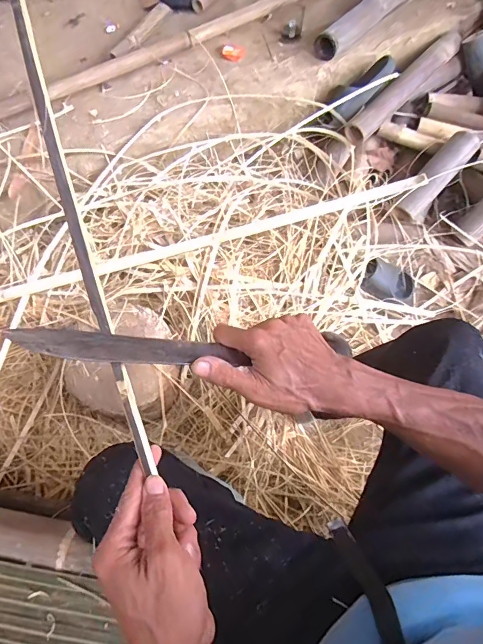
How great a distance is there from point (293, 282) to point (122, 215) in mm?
501

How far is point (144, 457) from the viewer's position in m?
0.33

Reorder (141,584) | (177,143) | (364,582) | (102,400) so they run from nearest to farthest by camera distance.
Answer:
(141,584) → (364,582) → (102,400) → (177,143)

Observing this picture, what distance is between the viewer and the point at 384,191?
1060 millimetres

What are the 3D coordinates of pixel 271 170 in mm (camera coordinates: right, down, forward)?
(91, -457, 1191)

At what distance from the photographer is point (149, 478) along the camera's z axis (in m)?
0.33

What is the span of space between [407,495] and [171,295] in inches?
26.16

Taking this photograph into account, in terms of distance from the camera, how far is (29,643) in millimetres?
516

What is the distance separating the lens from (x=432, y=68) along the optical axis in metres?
1.19

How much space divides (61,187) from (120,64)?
35.20 inches

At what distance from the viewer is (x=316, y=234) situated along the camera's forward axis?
43.13 inches

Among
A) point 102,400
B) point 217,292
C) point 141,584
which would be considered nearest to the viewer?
point 141,584

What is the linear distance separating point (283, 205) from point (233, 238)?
202 millimetres

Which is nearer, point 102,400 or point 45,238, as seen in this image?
point 102,400

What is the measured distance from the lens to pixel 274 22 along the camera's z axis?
47.06 inches

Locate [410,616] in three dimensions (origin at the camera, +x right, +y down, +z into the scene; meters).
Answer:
(0.164, 0.286, 0.402)

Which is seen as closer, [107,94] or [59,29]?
[107,94]

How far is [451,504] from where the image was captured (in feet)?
1.64

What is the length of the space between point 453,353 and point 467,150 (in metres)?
0.83

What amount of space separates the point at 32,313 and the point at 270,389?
87.2 centimetres

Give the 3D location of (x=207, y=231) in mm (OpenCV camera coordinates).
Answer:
(-94, -248, 1084)

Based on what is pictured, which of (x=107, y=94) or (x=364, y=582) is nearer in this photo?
(x=364, y=582)

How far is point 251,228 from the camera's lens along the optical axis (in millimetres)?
1067
